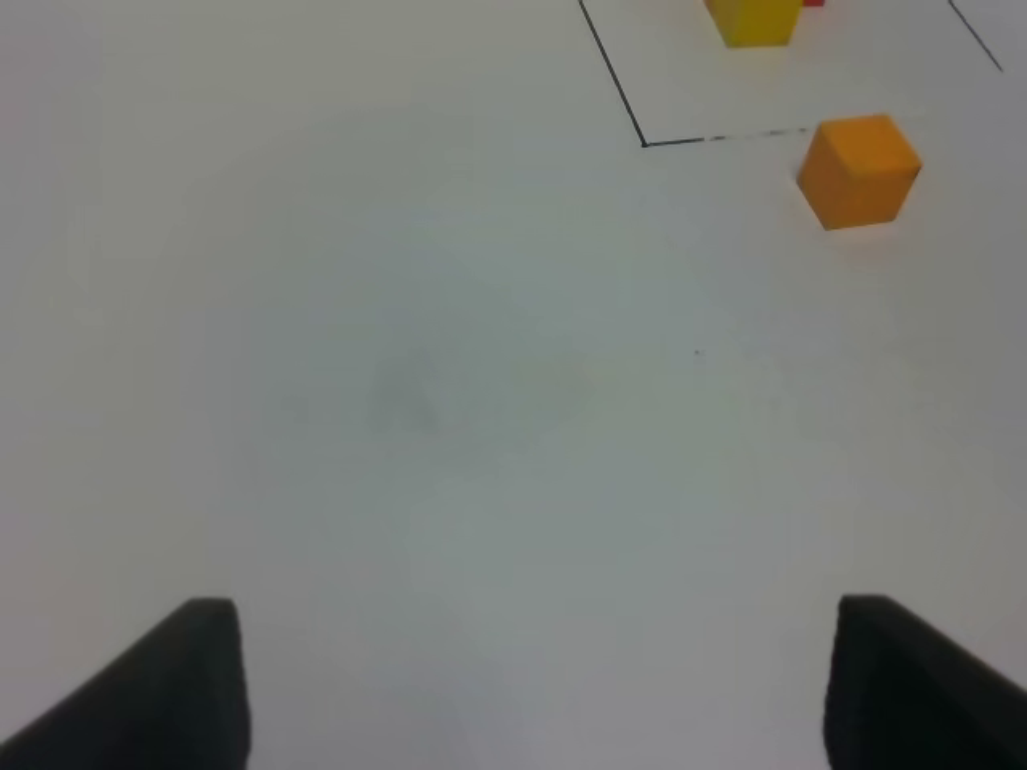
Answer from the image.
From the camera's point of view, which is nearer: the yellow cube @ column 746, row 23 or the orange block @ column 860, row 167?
the orange block

